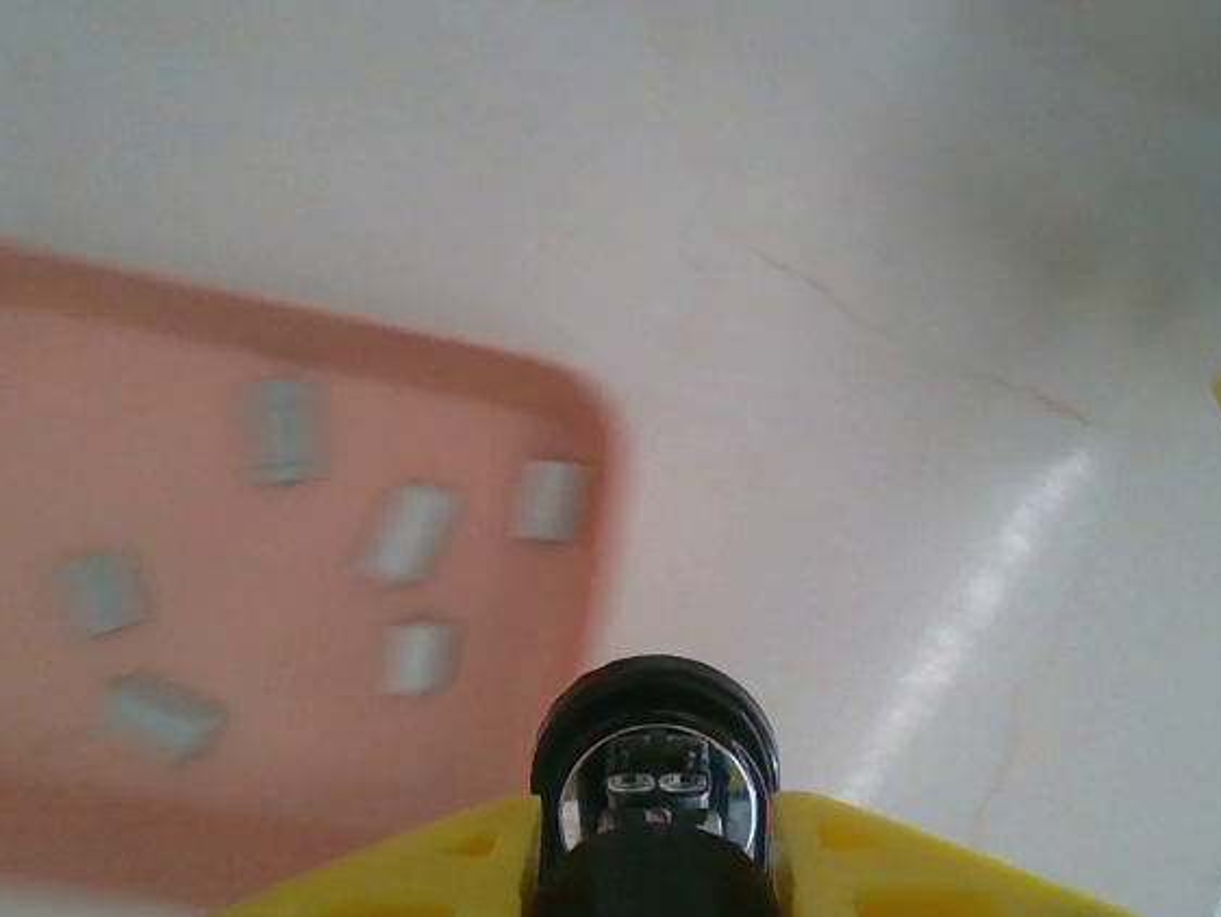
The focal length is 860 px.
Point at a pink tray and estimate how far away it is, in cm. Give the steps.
Pixel: (94, 379)
Edge pixels: (192, 900), (289, 308)
Apparent size = √((289 - 192)² + (900 - 308)²) = 600 px
True size ≈ 15.5 cm
Distance = focal length × true size / apparent size = 860 × 15.5 / 600 = 22.2 cm
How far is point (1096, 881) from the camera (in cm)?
24.1
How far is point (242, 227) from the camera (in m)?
0.221
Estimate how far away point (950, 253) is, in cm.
23.7
